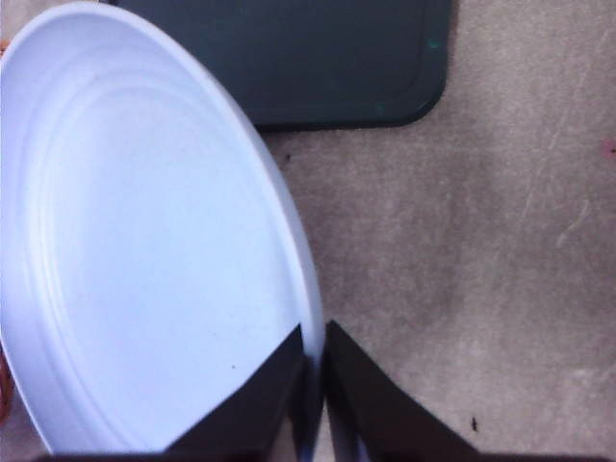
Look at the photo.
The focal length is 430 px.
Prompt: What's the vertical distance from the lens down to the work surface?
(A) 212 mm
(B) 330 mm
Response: (A) 212 mm

